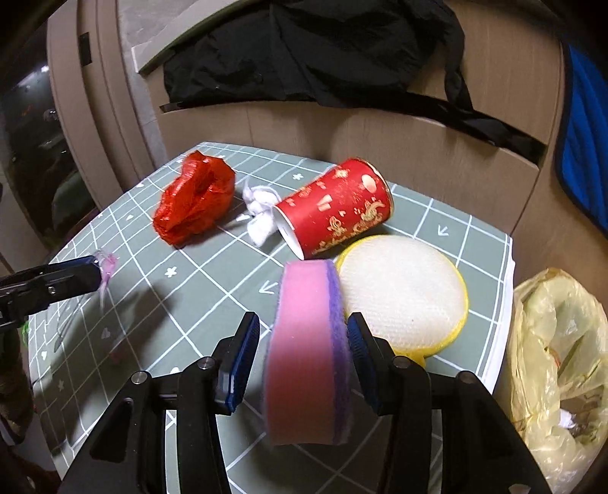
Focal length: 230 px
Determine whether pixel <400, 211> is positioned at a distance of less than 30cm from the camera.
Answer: Yes.
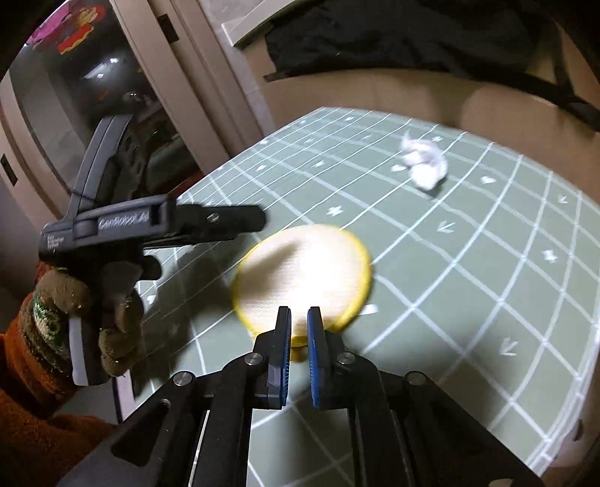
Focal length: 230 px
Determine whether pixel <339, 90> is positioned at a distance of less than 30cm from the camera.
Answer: No.
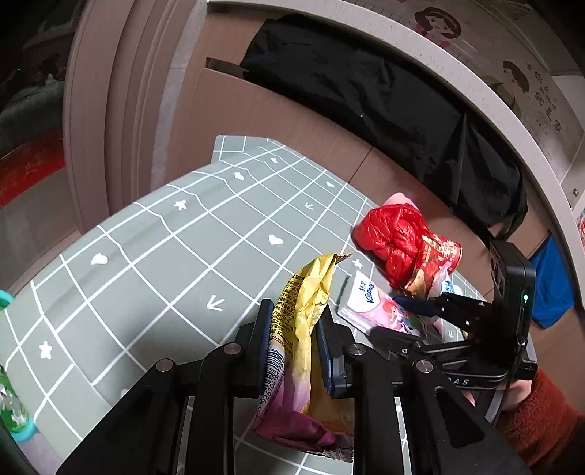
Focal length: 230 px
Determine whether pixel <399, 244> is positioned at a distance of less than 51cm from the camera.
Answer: Yes.
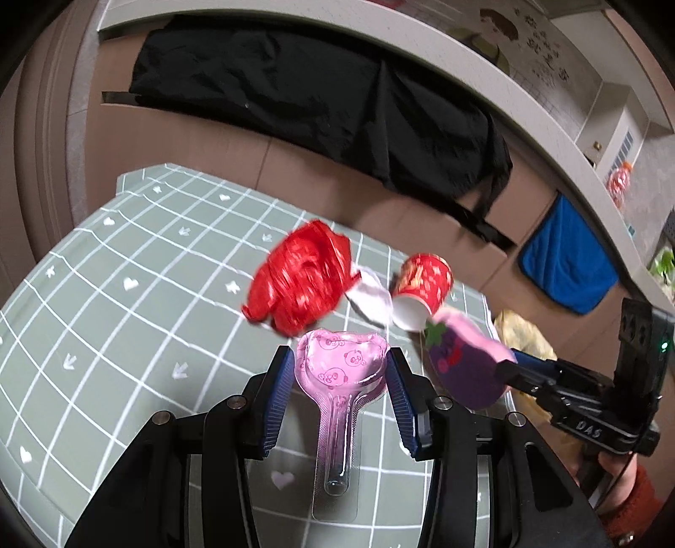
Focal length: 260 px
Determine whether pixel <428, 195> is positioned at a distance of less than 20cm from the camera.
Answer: No.
